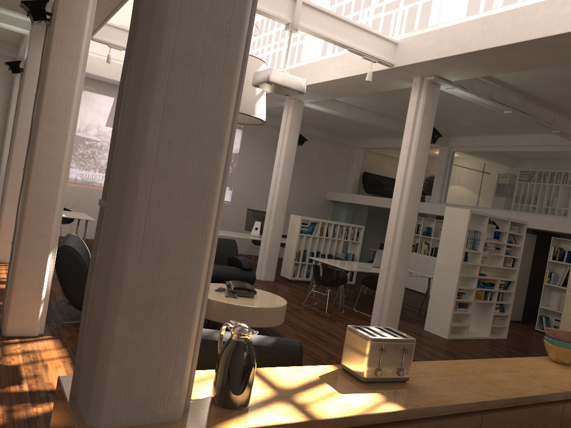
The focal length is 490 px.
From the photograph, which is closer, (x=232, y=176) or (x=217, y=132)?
(x=217, y=132)

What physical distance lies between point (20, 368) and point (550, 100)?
10.9m

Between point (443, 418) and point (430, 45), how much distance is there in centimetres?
688

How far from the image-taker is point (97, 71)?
14.6 m

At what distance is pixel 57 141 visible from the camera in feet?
20.1

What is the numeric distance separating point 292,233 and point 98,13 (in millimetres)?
7511

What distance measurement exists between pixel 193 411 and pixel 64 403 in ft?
1.89

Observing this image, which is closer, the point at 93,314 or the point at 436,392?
the point at 93,314

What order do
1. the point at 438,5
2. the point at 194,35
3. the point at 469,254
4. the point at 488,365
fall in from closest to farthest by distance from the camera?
the point at 194,35 → the point at 488,365 → the point at 438,5 → the point at 469,254

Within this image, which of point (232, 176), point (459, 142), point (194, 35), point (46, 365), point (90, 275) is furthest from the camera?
point (232, 176)

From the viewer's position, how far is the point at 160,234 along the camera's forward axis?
205 cm

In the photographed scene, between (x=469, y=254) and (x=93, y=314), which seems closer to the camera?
(x=93, y=314)

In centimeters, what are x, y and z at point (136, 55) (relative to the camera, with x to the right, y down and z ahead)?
(-64, -68, 213)

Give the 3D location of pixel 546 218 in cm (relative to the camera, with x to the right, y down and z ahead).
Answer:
(668, 11, 1264)

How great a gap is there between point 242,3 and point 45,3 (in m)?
4.99

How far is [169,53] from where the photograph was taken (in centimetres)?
199

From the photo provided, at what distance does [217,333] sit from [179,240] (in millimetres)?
1892

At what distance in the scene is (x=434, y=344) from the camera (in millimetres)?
9530

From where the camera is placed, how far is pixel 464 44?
25.4 ft

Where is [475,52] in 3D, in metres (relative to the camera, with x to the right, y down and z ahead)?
(2.92, -2.49, 7.59)

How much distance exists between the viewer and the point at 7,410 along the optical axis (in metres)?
4.33

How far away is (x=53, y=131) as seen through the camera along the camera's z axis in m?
6.10

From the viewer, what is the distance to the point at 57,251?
671cm
